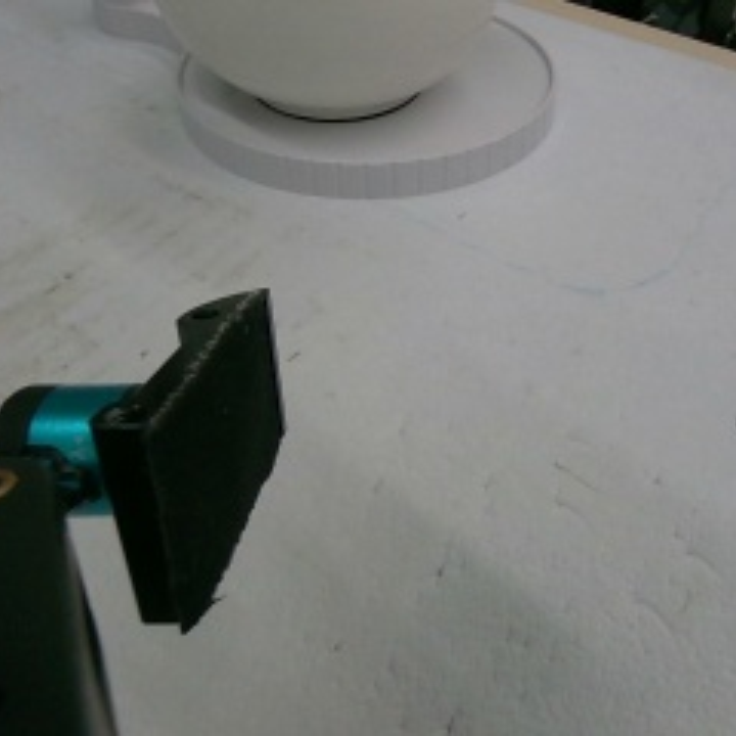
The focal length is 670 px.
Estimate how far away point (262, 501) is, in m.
0.16
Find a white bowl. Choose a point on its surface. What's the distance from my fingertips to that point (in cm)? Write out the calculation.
Where the fingertips would meet: pixel (511, 406), depth ≈ 11.2 cm
White bowl: pixel (335, 56), depth ≈ 22.4 cm
Forward = object depth - fingertip depth = 22.4 - 11.2 = 11.2 cm
Right of the fingertips ≈ -5.0 cm
Down from the fingertips ≈ -11.1 cm
Straight-line distance = sqrt(forward^2 + right^2 + down^2) = sqrt(11.2^2 + (-5.0)^2 + (-11.1)^2) = 16.5 cm
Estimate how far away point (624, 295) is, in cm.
22.3
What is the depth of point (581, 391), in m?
0.19
